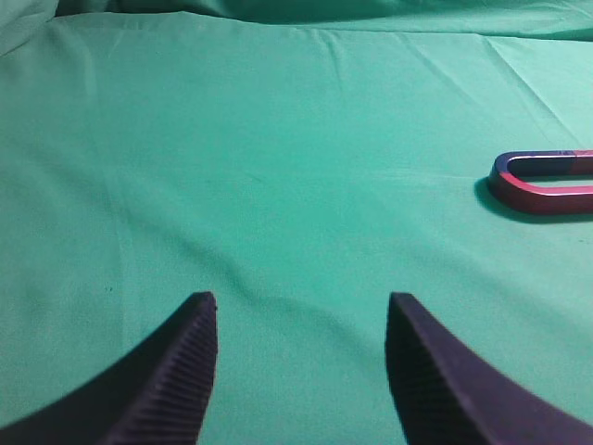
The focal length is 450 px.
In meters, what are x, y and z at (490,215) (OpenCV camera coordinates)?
(0.131, 0.006, 0.310)

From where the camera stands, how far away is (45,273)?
25.3cm

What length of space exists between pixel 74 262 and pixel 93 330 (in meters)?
0.051

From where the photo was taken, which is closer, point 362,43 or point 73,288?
point 73,288

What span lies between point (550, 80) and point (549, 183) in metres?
0.196

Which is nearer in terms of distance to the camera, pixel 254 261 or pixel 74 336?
pixel 74 336

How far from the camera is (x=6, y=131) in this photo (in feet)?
1.174

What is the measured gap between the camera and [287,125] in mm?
389

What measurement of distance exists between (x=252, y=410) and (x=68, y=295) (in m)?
0.117

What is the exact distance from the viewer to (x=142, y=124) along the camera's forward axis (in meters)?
0.377

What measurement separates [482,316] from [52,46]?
1.589 feet

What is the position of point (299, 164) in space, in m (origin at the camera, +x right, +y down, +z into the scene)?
(0.002, -0.033, 0.346)

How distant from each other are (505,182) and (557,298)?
0.293 feet

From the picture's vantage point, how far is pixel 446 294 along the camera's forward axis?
0.842 feet

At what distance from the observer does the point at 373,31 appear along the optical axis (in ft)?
1.864

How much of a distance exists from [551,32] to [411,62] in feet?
0.737

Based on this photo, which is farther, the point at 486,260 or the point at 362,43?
the point at 362,43

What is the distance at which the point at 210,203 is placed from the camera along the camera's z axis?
0.306m

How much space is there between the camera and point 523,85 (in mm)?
468

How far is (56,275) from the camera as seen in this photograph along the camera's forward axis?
253 mm

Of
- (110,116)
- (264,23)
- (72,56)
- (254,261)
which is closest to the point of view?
(254,261)

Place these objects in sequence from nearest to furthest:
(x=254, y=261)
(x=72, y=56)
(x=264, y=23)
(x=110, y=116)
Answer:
(x=254, y=261), (x=110, y=116), (x=72, y=56), (x=264, y=23)

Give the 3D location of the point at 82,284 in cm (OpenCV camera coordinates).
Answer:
(-11.6, 4.2, 24.9)
